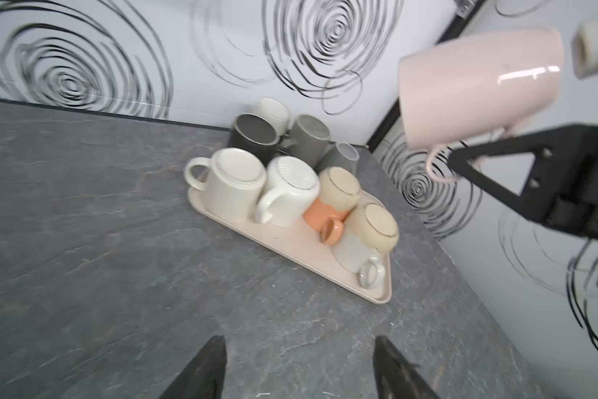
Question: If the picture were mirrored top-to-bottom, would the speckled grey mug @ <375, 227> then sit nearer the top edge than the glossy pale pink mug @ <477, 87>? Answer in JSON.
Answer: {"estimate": "yes"}

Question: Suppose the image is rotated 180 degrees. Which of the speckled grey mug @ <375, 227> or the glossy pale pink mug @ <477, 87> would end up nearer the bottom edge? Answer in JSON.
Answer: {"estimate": "the glossy pale pink mug"}

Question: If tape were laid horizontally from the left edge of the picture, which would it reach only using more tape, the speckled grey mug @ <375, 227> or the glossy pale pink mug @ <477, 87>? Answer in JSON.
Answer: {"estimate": "the glossy pale pink mug"}

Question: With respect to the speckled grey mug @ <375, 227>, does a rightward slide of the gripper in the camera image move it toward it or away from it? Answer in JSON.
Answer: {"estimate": "toward it"}

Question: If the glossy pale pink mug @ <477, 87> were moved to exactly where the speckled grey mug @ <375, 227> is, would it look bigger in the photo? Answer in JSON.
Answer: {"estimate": "no"}

